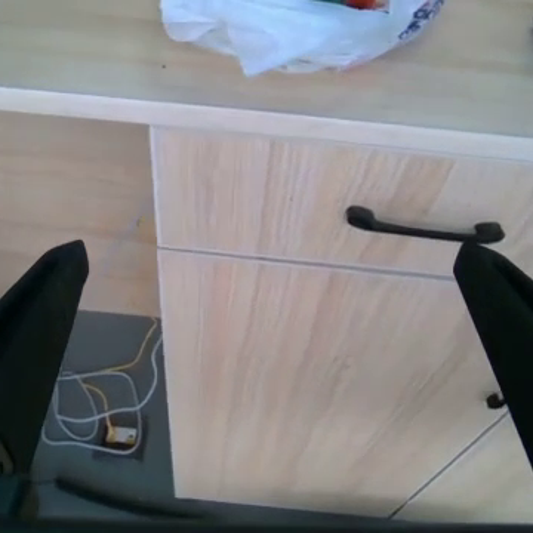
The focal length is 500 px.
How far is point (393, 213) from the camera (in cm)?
40.8
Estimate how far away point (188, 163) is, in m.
0.383
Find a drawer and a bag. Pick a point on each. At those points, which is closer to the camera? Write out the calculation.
Drawer: pixel (258, 193), depth ~ 40.1 cm
Bag: pixel (290, 36), depth ~ 31.5 cm
Compare the depths: 31.5 < 40.1
Closer: bag
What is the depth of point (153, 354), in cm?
128.4
